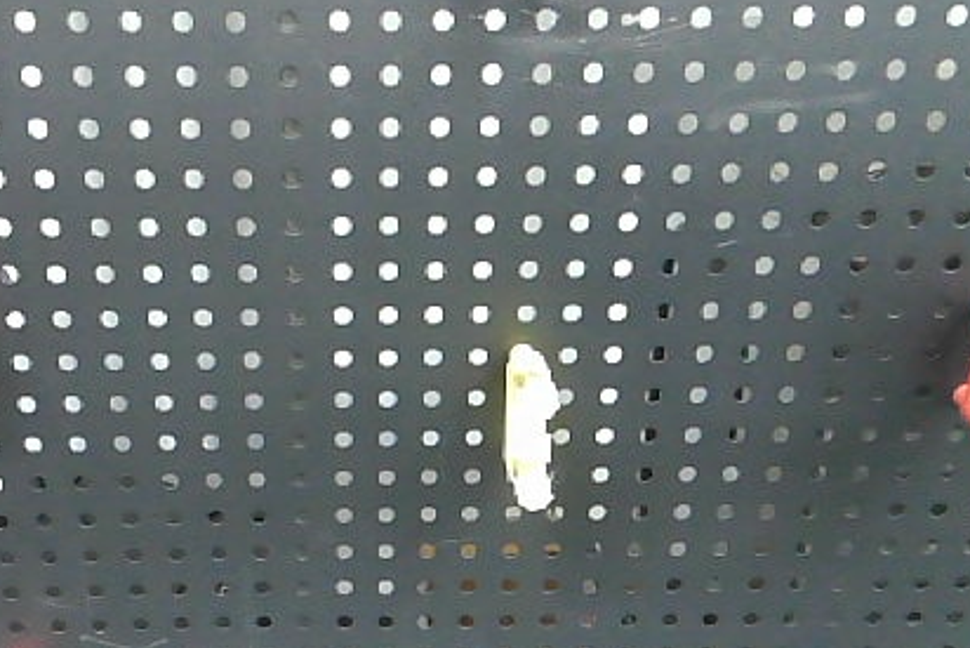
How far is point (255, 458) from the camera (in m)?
0.421
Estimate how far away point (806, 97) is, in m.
0.368
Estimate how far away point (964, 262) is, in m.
0.392
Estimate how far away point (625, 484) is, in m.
0.427
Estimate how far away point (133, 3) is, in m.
0.351
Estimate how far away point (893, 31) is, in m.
0.361
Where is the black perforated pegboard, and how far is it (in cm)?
(147, 448), 41.6 cm
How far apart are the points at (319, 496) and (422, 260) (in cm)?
9.7
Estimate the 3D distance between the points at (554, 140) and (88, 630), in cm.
25.0
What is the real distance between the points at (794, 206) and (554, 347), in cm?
9.1
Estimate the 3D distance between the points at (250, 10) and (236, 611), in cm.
21.8
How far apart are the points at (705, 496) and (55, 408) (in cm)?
23.8
